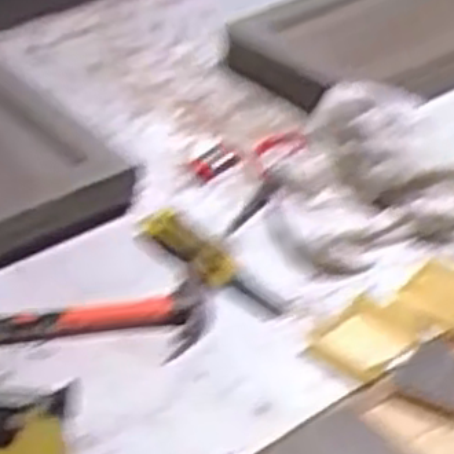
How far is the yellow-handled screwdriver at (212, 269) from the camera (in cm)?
89.2
